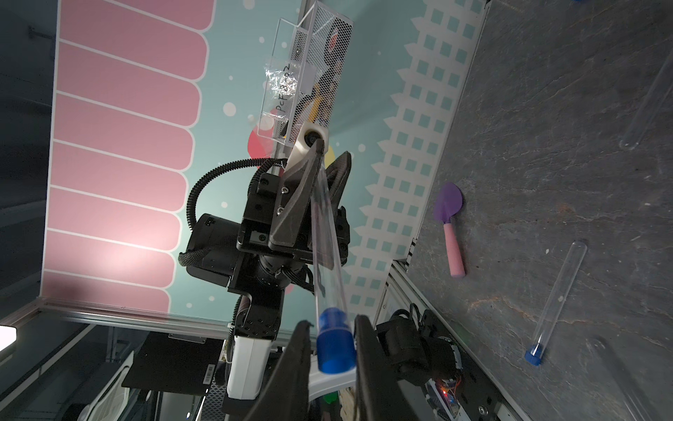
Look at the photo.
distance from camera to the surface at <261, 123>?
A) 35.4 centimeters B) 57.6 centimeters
B) 57.6 centimeters
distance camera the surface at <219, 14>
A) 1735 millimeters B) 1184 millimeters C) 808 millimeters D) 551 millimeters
D) 551 millimeters
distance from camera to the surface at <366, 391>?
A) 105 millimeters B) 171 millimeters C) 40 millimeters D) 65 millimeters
D) 65 millimeters
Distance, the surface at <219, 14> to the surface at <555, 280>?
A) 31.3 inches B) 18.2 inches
A) 31.3 inches
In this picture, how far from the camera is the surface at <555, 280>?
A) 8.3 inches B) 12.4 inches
B) 12.4 inches
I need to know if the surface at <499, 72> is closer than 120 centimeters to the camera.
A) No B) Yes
B) Yes
